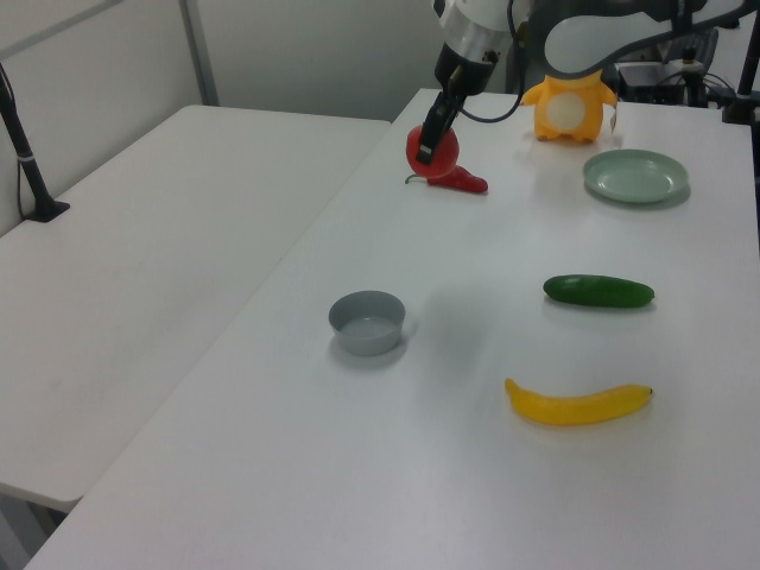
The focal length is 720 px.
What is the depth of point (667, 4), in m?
0.765
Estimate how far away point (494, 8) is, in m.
0.868
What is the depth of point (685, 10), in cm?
76.8
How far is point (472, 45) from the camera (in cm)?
90.4
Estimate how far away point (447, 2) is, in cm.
93.4
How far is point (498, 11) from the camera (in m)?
0.870
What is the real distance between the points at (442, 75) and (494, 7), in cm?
12.1
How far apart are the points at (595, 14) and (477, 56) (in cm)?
17.4
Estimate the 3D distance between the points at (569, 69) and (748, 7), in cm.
19.1
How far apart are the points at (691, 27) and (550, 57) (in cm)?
15.1
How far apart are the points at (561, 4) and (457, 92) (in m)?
0.208
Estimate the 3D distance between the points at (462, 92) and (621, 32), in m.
0.234
